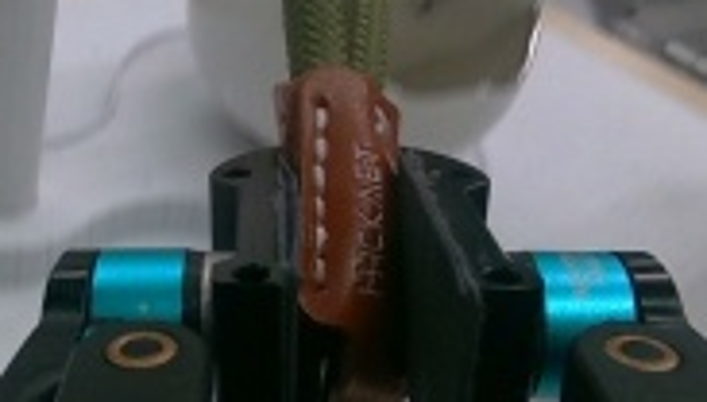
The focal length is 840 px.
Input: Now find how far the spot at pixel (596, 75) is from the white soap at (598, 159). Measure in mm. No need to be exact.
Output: no white soap visible
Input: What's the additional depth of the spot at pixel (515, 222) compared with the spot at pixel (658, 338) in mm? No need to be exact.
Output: 306
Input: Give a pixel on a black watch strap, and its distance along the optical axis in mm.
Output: not visible
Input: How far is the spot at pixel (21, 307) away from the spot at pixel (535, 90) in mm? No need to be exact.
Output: 354
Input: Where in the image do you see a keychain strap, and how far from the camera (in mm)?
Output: (341, 44), 126 mm
